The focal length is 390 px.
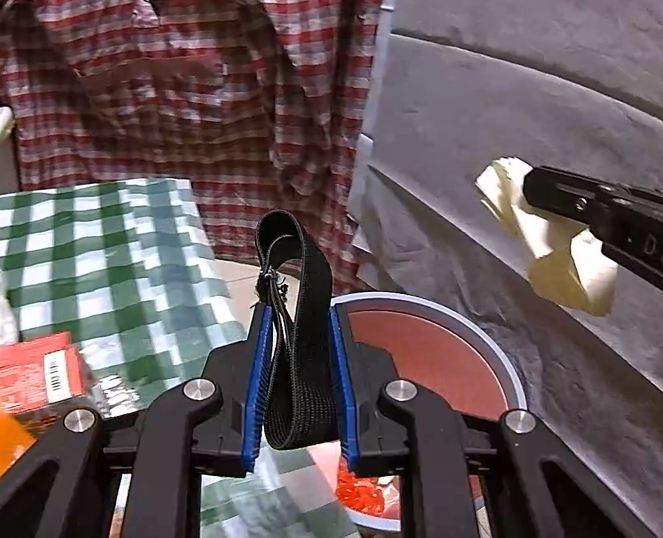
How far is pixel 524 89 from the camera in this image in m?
0.309

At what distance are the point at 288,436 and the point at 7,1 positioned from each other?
2.660 feet

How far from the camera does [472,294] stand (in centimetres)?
43.3

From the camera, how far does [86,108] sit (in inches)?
24.90

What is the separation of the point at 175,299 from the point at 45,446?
0.284 m

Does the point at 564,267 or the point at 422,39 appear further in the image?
the point at 422,39

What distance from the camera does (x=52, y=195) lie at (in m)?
0.404

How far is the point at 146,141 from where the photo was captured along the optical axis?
0.689 m

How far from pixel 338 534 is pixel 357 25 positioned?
23.19 inches

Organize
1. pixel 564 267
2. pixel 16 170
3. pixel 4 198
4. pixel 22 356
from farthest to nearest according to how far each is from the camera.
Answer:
pixel 16 170, pixel 4 198, pixel 22 356, pixel 564 267

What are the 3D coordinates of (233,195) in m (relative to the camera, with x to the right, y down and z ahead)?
(-0.194, -0.144, 0.751)

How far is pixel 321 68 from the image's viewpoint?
485 mm

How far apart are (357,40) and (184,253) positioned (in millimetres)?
385

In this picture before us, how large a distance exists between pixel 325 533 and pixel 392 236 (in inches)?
15.88

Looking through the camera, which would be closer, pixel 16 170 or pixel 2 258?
pixel 2 258

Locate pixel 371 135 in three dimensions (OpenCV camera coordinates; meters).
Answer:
(0.058, -0.185, 0.528)

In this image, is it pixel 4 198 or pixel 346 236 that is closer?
pixel 4 198

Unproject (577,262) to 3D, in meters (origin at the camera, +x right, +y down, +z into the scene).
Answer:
(0.115, 0.001, 0.158)

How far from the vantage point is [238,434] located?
7.4 cm

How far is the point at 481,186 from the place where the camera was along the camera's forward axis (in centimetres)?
20.5

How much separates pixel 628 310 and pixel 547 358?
108 millimetres

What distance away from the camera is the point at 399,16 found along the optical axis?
1.368 feet

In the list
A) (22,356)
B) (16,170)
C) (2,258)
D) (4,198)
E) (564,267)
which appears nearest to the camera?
(564,267)
